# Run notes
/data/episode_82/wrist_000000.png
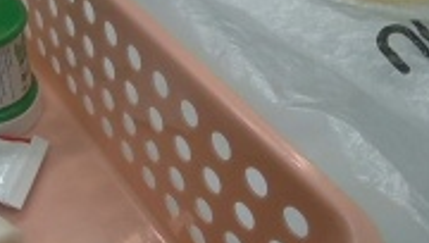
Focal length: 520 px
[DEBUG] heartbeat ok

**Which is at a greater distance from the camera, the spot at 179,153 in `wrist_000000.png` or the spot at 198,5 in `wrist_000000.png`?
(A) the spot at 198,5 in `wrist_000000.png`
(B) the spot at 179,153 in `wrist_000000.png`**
A

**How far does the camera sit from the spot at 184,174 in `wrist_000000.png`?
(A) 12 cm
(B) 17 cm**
B

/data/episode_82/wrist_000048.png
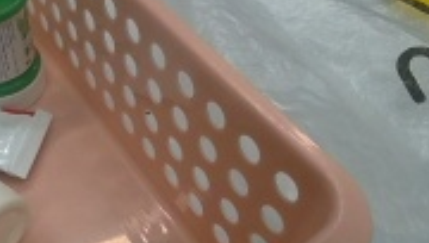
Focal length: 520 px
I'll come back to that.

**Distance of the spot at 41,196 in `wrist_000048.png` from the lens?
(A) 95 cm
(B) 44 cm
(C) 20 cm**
C

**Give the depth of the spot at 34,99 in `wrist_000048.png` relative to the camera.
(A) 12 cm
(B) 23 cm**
B

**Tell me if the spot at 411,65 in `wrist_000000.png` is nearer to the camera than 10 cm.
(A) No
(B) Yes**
A

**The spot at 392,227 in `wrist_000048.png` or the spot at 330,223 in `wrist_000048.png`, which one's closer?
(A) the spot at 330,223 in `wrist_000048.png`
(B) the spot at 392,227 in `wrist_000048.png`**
A

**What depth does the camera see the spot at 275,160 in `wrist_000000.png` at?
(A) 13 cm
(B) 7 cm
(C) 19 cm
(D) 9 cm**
A

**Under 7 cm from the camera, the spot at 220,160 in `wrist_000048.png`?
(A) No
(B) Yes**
A

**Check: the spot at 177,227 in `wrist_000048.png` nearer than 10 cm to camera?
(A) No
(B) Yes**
A

